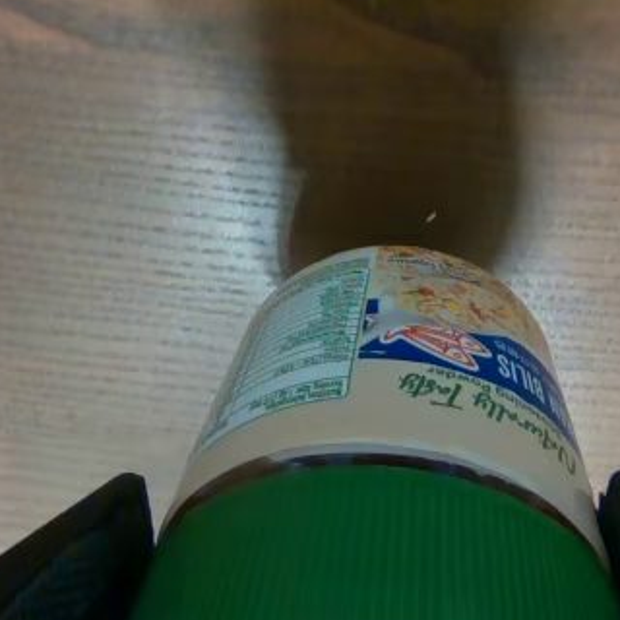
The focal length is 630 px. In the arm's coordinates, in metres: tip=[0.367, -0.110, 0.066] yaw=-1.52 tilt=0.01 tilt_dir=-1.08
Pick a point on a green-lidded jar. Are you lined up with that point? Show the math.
Green-lidded jar: at (380, 512)
Spot straight below the gripper: (356, 287)
Offset right in the picture ≈ 0.003 m
Offset up in the picture ≈ 0.021 m (measured in the arm's xy plane; from this camera angle, the point appears below the landing spot)
Picture right, in the arm's axes = (cos(yaw), sin(yaw)) = (cos(-1.52), sin(-1.52)) = (0.051, -0.999)
Picture up, in the arm's axes = (-sin(yaw), cos(yaw)) = (0.999, 0.051)
Move = offset right · picture right + offset up · picture up = 0.003 · (0.051, -0.999) + 0.021 · (0.999, 0.051) = (0.021, -0.002) m
Target = tip + move = (0.367, -0.110) + (0.021, -0.002) = (0.388, -0.112) m
Length of the move = √(0.021² + (-0.002)²) = 0.021 m
Lined up (within 0.02 m)? 0.021 ≥ 0.02, so no
